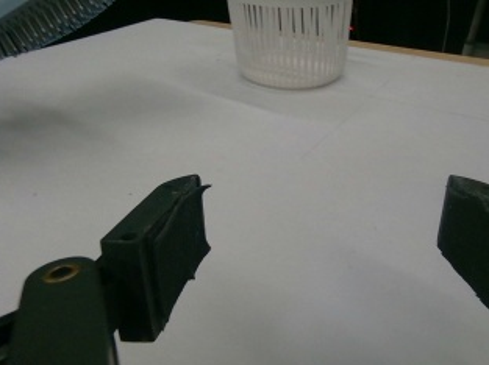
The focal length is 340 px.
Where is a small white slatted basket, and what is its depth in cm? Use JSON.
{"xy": [289, 31], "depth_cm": 32.1}
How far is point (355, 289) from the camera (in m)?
0.165
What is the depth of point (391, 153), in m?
0.259
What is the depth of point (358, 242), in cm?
18.9
